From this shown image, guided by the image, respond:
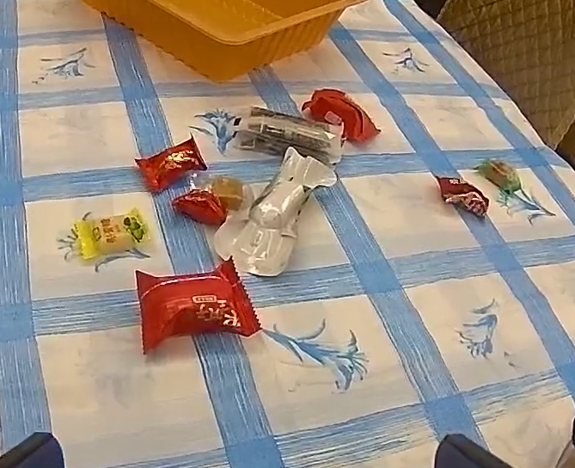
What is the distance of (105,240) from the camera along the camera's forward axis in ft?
1.30

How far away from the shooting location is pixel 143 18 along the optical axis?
0.57m

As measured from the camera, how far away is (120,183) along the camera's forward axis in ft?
1.48

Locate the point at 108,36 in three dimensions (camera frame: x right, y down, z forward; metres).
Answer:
(-0.173, -0.196, 0.594)

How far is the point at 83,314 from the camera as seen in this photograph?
364 mm

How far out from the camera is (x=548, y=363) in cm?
41.6

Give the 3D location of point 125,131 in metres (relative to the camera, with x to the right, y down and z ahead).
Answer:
(-0.127, -0.083, 0.493)

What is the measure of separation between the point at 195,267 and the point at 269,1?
1.326ft

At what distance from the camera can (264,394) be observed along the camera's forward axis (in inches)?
13.88

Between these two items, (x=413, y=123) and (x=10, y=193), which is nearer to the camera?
(x=10, y=193)

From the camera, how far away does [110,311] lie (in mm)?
370

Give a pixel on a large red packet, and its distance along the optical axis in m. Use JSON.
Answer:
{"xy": [192, 309], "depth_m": 0.351}

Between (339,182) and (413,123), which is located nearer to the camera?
(339,182)

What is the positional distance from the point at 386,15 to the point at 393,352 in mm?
504

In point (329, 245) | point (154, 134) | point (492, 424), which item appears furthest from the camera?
point (154, 134)

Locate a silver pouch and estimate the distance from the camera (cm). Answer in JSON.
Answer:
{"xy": [276, 215], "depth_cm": 42.8}

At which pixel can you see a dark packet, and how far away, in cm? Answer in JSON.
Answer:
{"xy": [285, 132], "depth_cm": 49.7}

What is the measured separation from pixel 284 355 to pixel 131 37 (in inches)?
14.94

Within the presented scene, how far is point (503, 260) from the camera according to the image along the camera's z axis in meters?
0.48

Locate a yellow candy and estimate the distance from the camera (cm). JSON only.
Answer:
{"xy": [104, 235], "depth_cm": 39.8}

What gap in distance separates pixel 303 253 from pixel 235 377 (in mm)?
113
